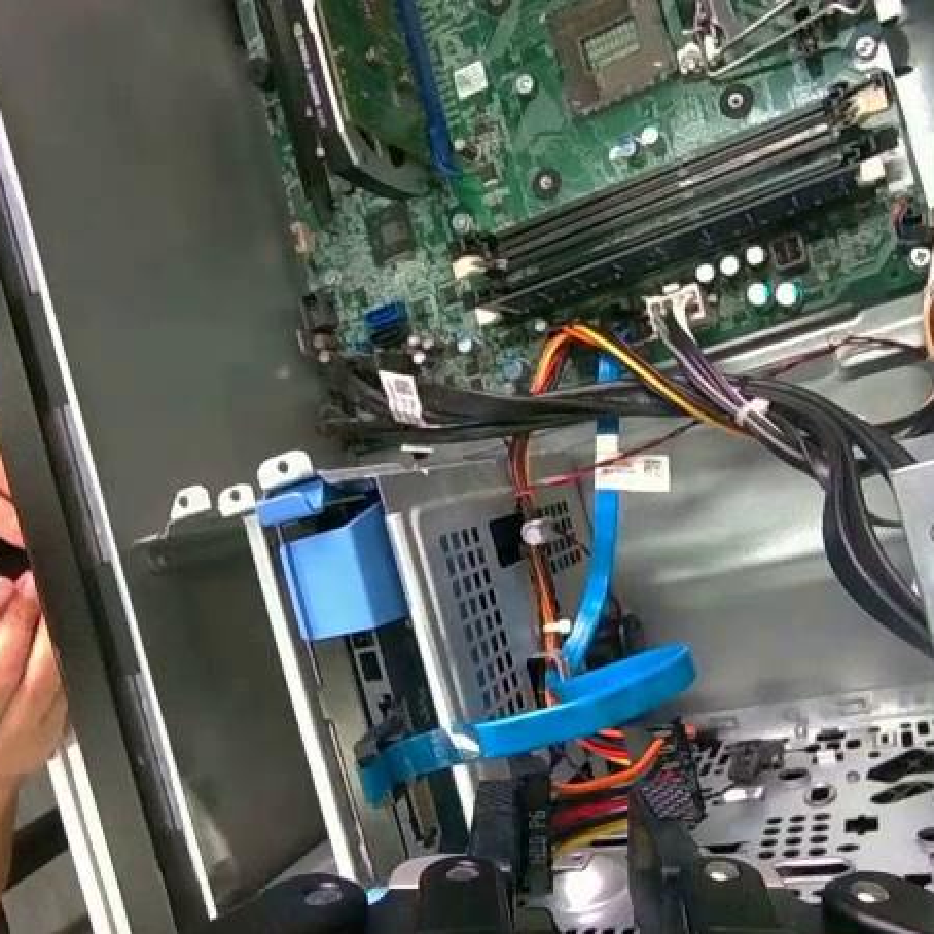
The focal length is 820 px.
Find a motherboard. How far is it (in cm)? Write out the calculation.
Pixel: (509, 169)
Edge pixels: (286, 196), (920, 196)
Size in the image = 920 - 286 = 634 px
Actual size ≈ 25.9 cm
Distance = focal length * actual size / size in the image = 820 * 25.9 / 634 = 33.5 cm
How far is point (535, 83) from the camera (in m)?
0.314
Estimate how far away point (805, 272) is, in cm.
28.4
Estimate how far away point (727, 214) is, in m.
0.262
